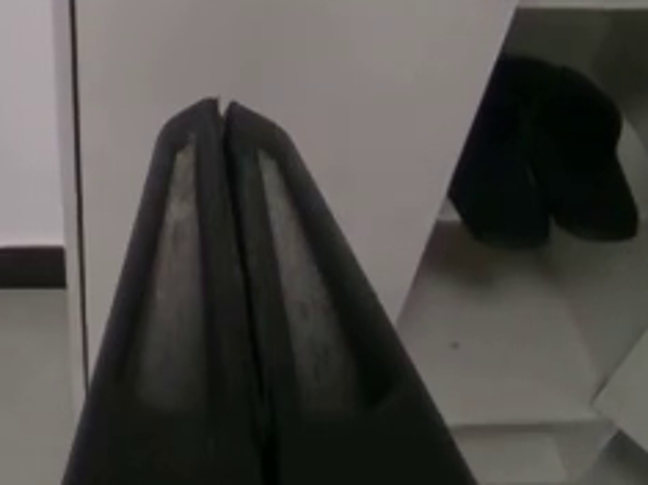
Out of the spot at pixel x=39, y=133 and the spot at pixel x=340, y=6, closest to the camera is the spot at pixel x=340, y=6.
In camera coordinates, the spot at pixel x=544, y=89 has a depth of 819 millimetres.
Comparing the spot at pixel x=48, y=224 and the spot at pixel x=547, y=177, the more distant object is the spot at pixel x=48, y=224.
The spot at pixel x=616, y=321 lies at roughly 892 millimetres from the camera.
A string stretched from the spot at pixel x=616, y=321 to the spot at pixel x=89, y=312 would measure 500 millimetres.
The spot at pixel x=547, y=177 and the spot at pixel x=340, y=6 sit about 354 millimetres from each other.
